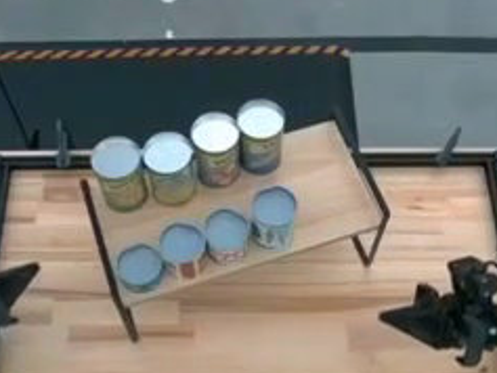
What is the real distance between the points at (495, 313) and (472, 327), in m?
0.092
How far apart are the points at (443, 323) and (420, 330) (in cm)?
3.3
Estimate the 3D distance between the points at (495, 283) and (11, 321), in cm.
59.6
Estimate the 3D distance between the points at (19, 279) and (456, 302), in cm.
57.9
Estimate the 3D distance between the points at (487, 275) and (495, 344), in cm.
10.3
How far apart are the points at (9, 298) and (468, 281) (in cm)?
59.7
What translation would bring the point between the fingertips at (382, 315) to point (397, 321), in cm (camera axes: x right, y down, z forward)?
1.7, 0.7, -0.7
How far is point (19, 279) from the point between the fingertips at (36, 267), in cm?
3.3
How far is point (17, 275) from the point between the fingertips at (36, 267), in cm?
3.4
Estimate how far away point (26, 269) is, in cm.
91.9
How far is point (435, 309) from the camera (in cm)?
82.5
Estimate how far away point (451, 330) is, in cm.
81.8
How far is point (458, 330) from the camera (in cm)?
80.6
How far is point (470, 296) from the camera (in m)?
0.826
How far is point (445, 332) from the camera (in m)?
0.820
